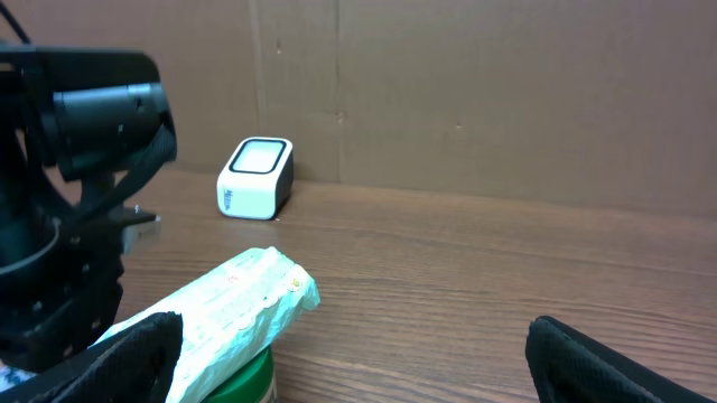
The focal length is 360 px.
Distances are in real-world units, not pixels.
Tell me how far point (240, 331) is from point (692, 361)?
14.89 inches

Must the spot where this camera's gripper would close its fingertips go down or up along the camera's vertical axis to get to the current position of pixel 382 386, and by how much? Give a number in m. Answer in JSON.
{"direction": "down", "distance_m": 0.113}

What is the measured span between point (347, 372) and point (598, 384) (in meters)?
0.260

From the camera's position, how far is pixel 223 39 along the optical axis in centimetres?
59.6

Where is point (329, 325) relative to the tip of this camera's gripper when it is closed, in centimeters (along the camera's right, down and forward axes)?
(-2.4, 8.4, 25.0)

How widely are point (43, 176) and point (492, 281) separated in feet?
1.313

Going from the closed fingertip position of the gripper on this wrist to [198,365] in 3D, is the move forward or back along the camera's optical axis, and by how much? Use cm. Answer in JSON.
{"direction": "forward", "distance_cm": 7.4}

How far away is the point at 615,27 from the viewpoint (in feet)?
1.572

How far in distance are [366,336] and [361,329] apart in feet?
0.034

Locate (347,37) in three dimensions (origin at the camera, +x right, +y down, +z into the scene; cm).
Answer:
(-1.1, -24.9, 55.3)

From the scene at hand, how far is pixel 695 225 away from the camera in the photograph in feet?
1.744

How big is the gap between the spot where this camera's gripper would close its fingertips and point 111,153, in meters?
0.170

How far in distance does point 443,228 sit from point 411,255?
8.5 centimetres

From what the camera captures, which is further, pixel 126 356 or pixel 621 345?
pixel 621 345

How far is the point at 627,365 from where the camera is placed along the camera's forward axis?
6.6 centimetres

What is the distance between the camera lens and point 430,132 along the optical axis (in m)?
0.589

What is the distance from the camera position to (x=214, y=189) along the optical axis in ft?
2.060

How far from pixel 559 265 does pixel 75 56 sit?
0.486 meters

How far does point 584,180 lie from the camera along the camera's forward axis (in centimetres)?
57.0

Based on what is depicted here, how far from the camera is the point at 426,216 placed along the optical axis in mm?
548

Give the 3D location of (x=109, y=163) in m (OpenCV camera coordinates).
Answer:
(-0.131, -0.019, 0.192)

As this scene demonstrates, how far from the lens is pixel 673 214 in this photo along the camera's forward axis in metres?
0.560

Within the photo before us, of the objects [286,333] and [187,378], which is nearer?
[187,378]

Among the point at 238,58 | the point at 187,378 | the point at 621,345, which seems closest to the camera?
the point at 187,378

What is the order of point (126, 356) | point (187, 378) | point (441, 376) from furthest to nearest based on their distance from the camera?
1. point (441, 376)
2. point (187, 378)
3. point (126, 356)

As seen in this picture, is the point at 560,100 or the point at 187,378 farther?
the point at 560,100

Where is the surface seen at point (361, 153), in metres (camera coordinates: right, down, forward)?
(0.010, -0.080, 0.630)
